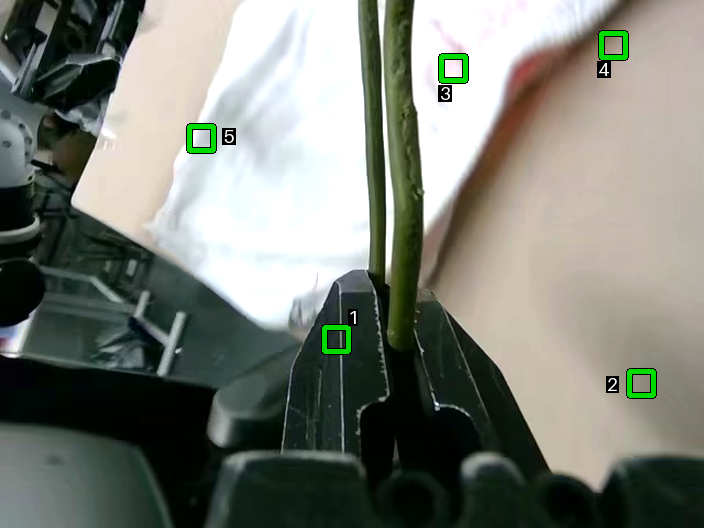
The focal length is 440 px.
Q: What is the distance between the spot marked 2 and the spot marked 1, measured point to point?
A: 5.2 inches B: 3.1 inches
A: A
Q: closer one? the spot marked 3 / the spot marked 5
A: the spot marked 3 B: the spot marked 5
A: A
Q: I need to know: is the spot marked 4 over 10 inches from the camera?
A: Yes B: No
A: B
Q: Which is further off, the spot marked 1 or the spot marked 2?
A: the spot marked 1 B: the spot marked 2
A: B
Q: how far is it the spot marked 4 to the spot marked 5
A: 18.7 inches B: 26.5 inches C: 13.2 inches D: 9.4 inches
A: C
